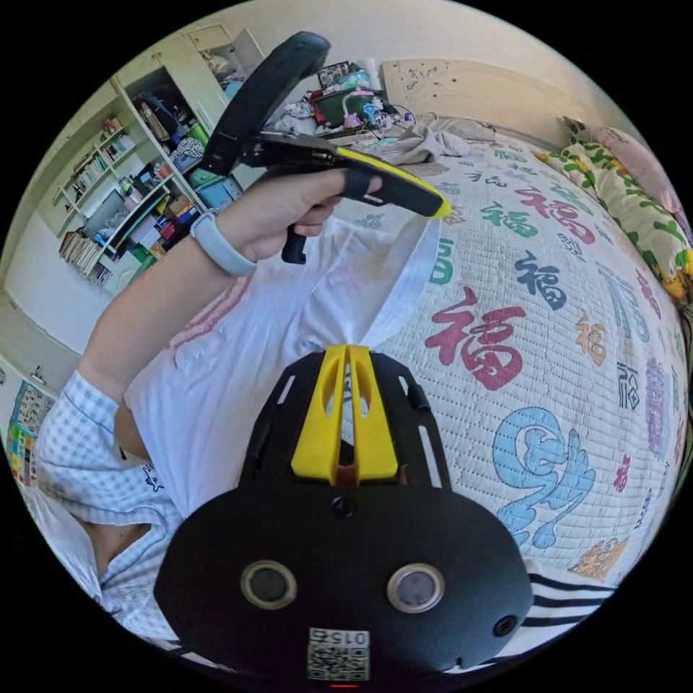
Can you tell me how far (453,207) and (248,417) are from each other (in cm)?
46.0

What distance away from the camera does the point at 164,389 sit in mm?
291

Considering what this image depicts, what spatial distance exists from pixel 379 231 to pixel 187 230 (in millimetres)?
2082

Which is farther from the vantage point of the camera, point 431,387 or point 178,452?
point 178,452

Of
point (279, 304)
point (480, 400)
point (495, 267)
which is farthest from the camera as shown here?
point (279, 304)

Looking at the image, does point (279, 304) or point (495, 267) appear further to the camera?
point (279, 304)

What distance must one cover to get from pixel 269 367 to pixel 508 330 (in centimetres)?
28.5

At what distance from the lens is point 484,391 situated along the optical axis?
163 millimetres

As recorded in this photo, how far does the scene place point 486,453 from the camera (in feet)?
0.45

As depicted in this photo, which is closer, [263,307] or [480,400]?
[480,400]

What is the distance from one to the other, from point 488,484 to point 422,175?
603 millimetres

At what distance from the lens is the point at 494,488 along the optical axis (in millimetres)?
121

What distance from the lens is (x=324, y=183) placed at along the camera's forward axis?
113mm

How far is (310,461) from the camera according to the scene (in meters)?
0.06

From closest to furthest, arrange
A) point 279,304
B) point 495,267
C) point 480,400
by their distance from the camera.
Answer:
point 480,400 → point 495,267 → point 279,304

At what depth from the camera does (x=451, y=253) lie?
23.5 cm

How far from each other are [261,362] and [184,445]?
0.19m

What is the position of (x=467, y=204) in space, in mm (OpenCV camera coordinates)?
(224, -262, 272)

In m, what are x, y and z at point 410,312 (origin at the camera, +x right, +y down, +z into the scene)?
(0.075, -0.041, 0.220)

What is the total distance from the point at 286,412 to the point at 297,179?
14.8 cm

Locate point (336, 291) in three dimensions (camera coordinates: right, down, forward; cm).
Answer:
(-1.1, -7.6, 26.1)

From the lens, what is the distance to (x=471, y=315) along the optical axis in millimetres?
201

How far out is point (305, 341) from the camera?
0.795 ft
